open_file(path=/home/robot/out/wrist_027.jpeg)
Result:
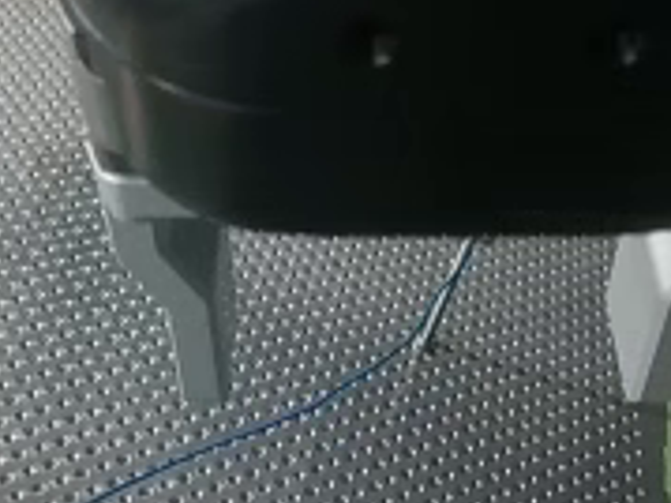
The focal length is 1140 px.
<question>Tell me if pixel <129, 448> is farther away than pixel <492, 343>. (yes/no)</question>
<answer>No.</answer>
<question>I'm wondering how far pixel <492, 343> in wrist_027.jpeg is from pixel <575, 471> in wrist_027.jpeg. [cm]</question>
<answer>13.2</answer>
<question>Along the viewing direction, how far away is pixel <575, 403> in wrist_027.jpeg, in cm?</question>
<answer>87.1</answer>
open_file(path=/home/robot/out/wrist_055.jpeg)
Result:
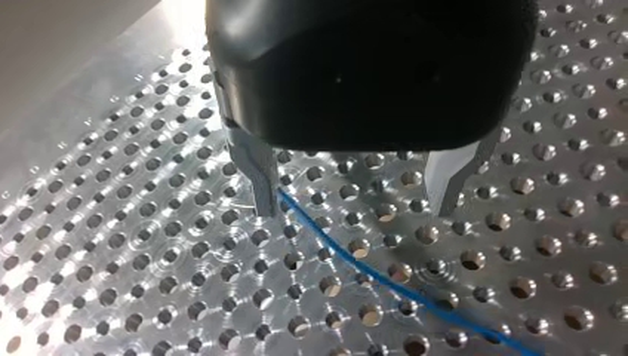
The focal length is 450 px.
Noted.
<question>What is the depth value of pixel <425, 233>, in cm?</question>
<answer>18.5</answer>
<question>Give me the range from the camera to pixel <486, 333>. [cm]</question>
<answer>15.9</answer>
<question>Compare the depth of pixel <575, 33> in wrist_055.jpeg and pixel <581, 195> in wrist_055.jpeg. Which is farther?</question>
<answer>pixel <575, 33> in wrist_055.jpeg</answer>
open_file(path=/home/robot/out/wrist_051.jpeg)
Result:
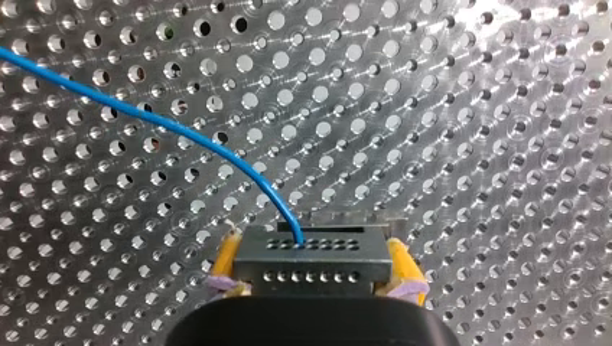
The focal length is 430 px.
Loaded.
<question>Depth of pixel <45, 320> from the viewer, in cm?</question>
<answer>28.5</answer>
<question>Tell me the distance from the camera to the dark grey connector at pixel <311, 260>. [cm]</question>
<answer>11.7</answer>
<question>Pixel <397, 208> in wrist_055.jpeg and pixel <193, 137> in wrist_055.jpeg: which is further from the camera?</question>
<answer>pixel <193, 137> in wrist_055.jpeg</answer>
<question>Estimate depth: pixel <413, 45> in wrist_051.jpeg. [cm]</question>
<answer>22.7</answer>
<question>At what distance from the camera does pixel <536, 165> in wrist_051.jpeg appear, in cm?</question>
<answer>24.7</answer>
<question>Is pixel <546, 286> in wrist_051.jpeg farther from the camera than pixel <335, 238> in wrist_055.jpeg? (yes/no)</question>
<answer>Yes.</answer>
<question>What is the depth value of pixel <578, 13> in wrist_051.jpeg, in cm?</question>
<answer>22.2</answer>
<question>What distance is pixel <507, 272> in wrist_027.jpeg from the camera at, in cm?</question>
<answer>98.1</answer>
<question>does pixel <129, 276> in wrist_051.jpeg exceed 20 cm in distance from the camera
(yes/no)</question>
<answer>Yes.</answer>
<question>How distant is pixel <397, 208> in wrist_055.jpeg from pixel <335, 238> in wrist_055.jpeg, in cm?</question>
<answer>2.9</answer>
